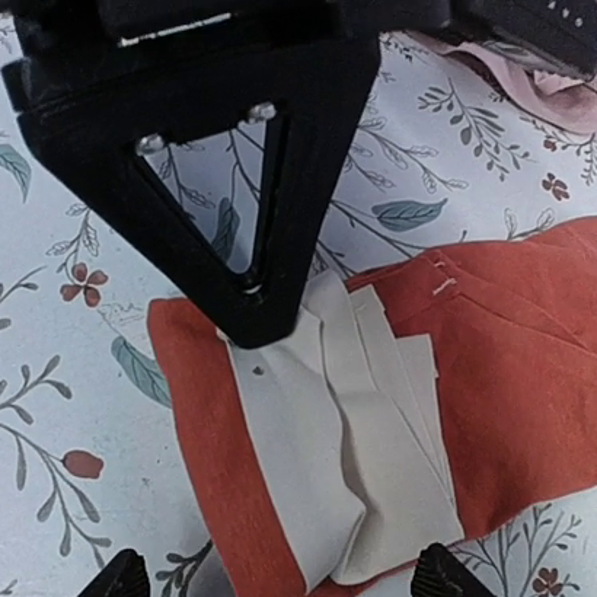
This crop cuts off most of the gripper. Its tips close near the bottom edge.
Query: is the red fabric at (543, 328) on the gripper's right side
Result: Yes.
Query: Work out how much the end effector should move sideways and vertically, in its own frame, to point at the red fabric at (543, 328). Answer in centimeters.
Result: 8.8 right, 2.1 up
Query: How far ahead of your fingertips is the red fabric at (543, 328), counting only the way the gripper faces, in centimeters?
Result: 7.0
